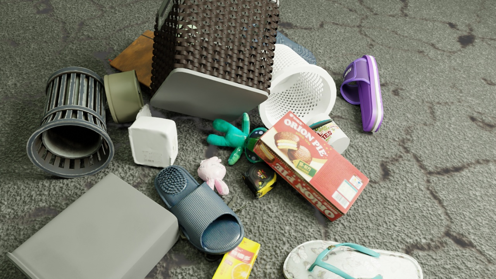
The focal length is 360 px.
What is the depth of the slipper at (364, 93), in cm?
98.6
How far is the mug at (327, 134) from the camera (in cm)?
88.6
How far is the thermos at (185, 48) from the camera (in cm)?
108.1
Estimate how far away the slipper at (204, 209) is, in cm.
71.0
